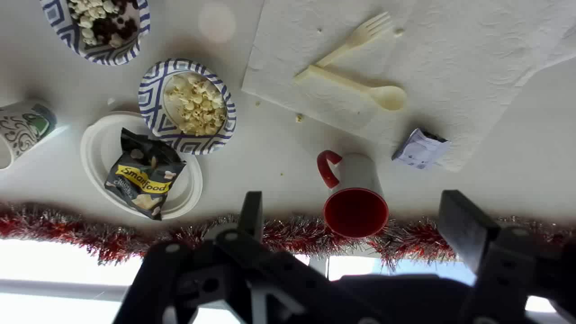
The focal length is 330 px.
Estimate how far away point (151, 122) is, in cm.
52.1
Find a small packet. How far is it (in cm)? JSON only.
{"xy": [419, 150], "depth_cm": 49.5}
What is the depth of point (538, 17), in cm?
39.3
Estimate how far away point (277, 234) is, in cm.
61.5
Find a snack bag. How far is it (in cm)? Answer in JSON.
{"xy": [142, 176], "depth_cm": 55.7}
